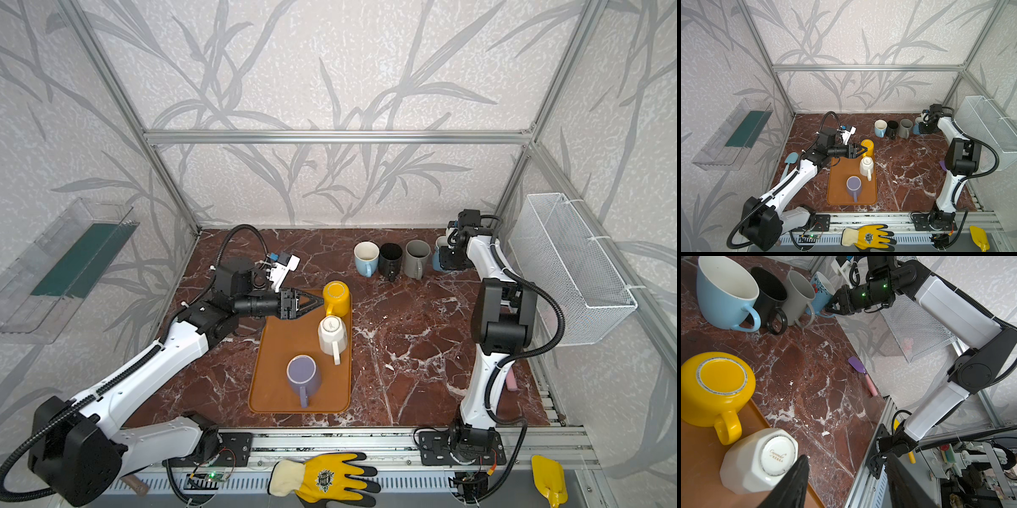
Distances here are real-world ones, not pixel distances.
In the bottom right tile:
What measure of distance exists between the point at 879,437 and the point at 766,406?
1.337 feet

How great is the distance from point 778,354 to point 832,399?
0.651ft

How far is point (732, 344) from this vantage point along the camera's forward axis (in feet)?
0.995

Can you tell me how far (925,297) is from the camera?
12.75 inches

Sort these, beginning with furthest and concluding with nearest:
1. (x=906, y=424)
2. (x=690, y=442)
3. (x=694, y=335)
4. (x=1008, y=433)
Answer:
(x=1008, y=433) > (x=906, y=424) > (x=694, y=335) > (x=690, y=442)

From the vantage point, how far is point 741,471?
0.561 ft

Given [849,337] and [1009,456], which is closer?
[849,337]

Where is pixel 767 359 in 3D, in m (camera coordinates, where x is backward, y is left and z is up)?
(-0.348, 0.203, 0.052)

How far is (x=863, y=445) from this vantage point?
19.23 inches

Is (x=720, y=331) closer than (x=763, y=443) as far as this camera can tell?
No

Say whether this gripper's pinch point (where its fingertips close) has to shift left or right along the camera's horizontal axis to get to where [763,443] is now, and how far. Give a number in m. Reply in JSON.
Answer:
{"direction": "left", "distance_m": 0.107}

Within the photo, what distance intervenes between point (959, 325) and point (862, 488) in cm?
46.6

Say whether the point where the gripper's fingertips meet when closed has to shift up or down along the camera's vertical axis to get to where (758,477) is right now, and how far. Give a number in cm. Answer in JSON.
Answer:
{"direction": "down", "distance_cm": 5.4}

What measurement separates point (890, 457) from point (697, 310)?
0.419 metres

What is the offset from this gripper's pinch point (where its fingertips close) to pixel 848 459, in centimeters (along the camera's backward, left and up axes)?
(-32.1, 0.0, -16.2)

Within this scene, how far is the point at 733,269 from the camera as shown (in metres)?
0.265

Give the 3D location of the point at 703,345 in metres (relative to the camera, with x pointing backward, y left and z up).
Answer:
(-0.266, 0.277, 0.065)

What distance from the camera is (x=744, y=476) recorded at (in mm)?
169

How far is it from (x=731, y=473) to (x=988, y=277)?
0.819m

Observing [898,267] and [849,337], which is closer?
[898,267]

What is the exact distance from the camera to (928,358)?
2.136 ft

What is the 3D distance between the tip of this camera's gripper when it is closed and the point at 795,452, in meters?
0.139

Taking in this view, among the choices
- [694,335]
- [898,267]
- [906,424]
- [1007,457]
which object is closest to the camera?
[694,335]

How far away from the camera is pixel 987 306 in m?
0.501

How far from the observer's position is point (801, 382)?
39.7 centimetres

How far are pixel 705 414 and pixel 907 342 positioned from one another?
60.8 cm

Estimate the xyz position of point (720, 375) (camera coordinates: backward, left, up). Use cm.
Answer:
(-18.2, 16.7, 0.8)
